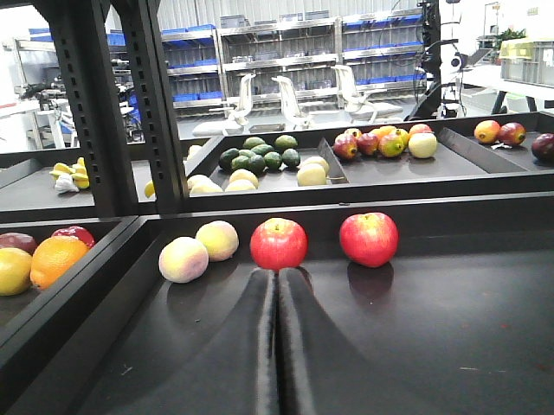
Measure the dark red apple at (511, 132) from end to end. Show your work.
Physical span ≈ 7.2 cm
Endpoints: (506, 144), (517, 123)
Span in pixels = √((517 − 506)² + (144 − 123)²) = 24 px
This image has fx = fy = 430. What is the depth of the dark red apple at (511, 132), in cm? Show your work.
Depth = focal length × physical span ÷ span in pixels = 430 × 7.2 ÷ 24 = 129.0 cm
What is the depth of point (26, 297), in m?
0.75
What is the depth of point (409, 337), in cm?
54.8
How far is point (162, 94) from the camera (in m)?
0.84
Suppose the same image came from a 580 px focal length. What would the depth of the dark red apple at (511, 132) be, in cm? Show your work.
Depth = focal length × physical span ÷ span in pixels = 580 × 7.2 ÷ 24 = 174.0 cm
